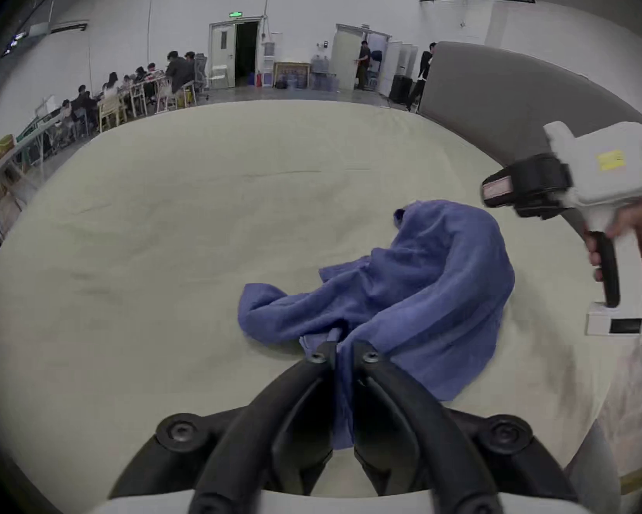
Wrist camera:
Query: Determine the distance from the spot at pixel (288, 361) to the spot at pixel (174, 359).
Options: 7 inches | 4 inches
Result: 4 inches
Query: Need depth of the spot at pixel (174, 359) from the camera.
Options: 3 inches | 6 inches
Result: 6 inches
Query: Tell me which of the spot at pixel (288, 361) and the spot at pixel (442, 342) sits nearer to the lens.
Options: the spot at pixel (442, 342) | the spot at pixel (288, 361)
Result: the spot at pixel (442, 342)
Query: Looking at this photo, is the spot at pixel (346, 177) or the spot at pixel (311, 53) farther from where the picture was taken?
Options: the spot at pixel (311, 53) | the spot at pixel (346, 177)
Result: the spot at pixel (311, 53)
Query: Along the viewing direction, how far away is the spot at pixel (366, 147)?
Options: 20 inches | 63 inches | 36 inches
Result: 20 inches
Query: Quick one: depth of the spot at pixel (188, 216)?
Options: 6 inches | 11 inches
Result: 11 inches
